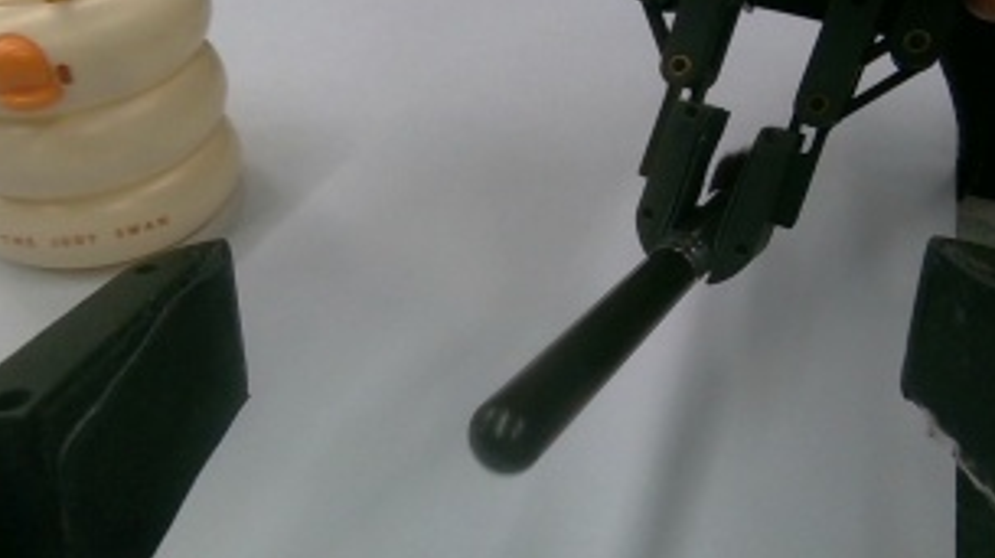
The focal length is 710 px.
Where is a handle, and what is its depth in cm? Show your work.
Pixel: (575, 363)
Opposite edges: (559, 337), (605, 383)
Size in the image = sqrt((605 - 559)^2 + (383 - 337)^2) = 65 px
True size ≈ 1.1 cm
Depth = focal length * true size / size in the image = 710 * 1.1 / 65 = 12.0 cm
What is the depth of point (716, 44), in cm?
17.1
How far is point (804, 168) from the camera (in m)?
0.165
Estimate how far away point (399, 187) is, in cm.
31.3
